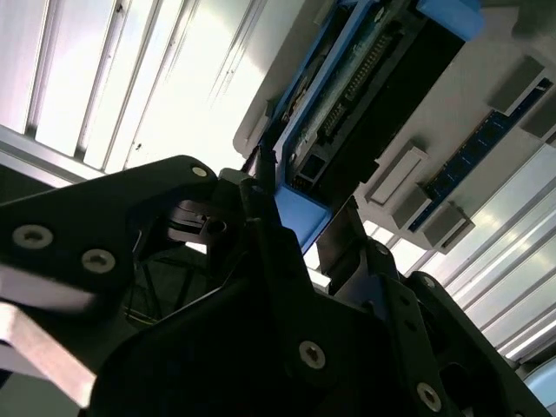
<question>Say the depth of the spot at (x=380, y=100). Reply in plain English.</question>
<answer>The z-distance from the camera to the spot at (x=380, y=100) is 10.5 cm.</answer>
<question>Find the distance between the spot at (x=506, y=333) and the camera. Reply in plain English.</question>
<answer>The camera sees the spot at (x=506, y=333) at a depth of 37.8 cm.</answer>
<question>am i right that the spot at (x=383, y=174) is further from camera than the spot at (x=151, y=195)</question>
<answer>Yes</answer>
<question>At what distance from the camera does the spot at (x=409, y=54) appear? Reply in plain English.</question>
<answer>From the viewpoint of this photo, the spot at (x=409, y=54) is 9.8 cm away.</answer>
<question>depth of the spot at (x=397, y=36)
Reply in plain English.</question>
<answer>From the viewpoint of this photo, the spot at (x=397, y=36) is 9.7 cm away.</answer>
<question>What's the depth to the spot at (x=217, y=146)? Reply in plain English.</question>
<answer>The z-distance from the camera to the spot at (x=217, y=146) is 27.9 cm.</answer>
